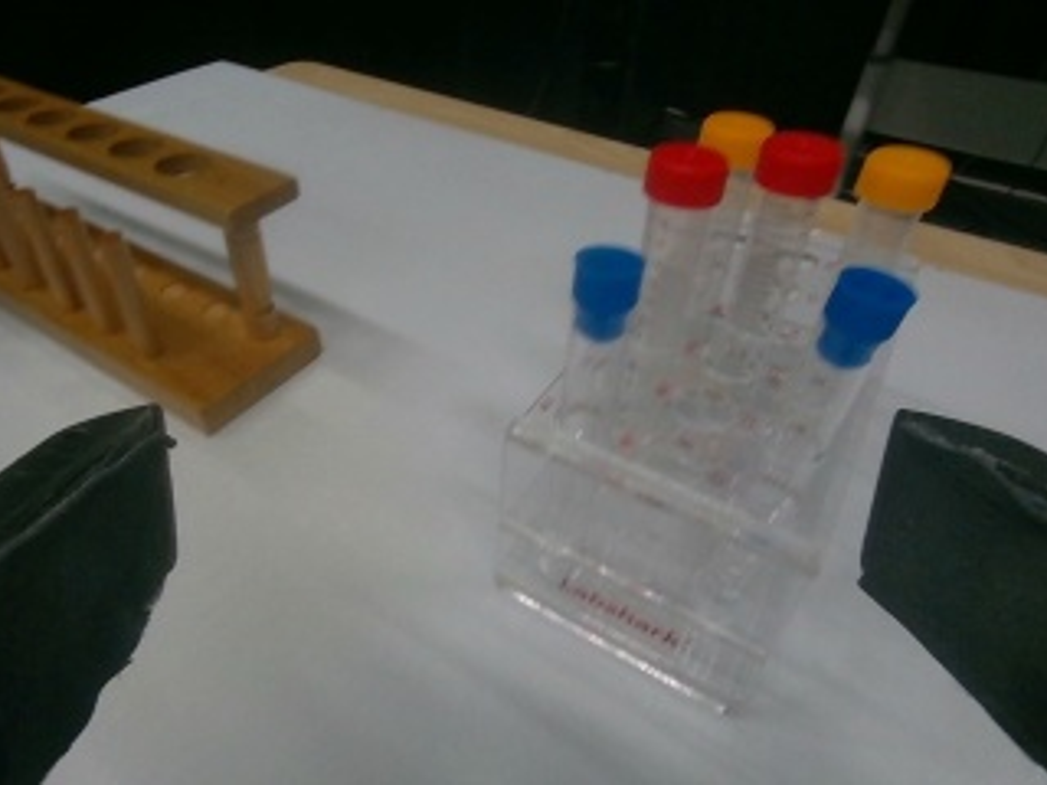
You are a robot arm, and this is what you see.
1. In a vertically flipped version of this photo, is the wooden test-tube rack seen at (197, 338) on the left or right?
left
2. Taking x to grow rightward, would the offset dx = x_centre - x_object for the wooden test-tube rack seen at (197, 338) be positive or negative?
positive
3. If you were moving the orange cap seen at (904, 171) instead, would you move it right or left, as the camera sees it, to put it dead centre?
left
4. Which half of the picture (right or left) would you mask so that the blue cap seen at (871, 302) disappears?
right
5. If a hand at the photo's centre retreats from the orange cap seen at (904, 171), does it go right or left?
left
